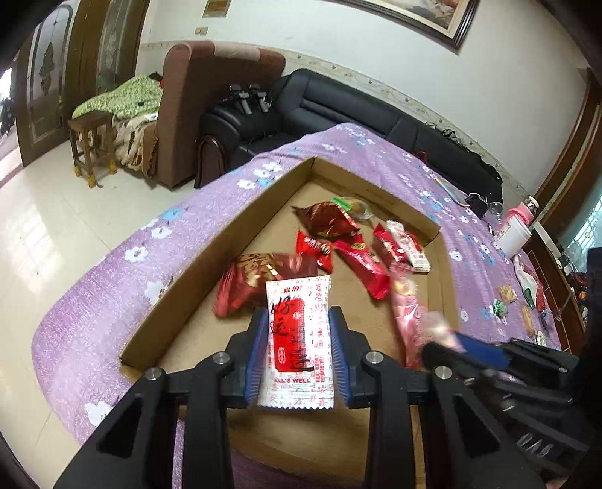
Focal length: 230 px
Find the purple flowered cloth and give the pixel. Answer "None" if you can't see it. Answer: x=113, y=271
Point to the black sofa, then give the depth in millimetres. Answer "None" if you can't see it. Answer: x=339, y=109, 1301 mm
Range to the surface at x=451, y=239? Answer in a sentence. Answer: That's 350 mm.
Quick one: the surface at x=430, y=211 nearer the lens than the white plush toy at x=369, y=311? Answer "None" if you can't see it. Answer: None
Length of the straight line joining the surface at x=370, y=366 and the brown armchair at x=211, y=102? Answer in a sentence. Answer "None" if you can't see it. Answer: That's roughly 1391 mm.
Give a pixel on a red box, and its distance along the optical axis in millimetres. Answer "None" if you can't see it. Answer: None
